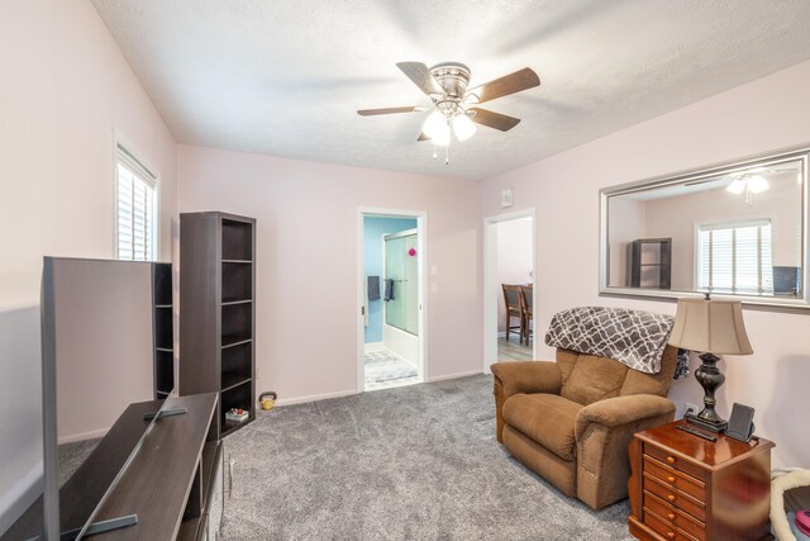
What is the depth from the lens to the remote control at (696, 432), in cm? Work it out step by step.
Edges: (677, 425), (717, 439)
Physical size across the line of sight ≈ 22.7 cm
Size in pixels = √((717 - 677)² + (439 - 425)²) = 42 px
Focal length ≈ 350 px
Distance = focal length × physical size / size in pixels = 350 × 22.7 / 42 = 189.2 cm
